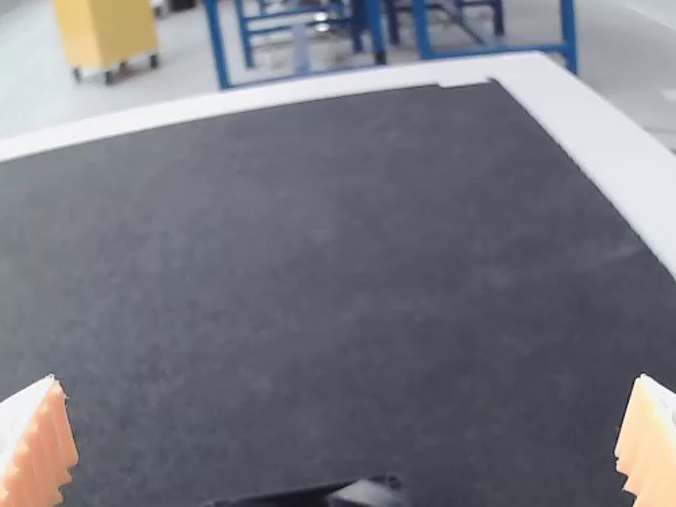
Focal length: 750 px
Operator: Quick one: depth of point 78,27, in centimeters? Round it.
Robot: I'd estimate 450 cm.
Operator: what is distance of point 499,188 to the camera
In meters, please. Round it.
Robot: 0.64 m or so.
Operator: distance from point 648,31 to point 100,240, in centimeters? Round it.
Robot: Roughly 492 cm.
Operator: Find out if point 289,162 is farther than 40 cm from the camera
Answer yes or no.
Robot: Yes.
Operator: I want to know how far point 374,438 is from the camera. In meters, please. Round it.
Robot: I'd estimate 0.38 m.
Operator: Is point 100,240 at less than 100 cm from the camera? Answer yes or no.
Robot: Yes.
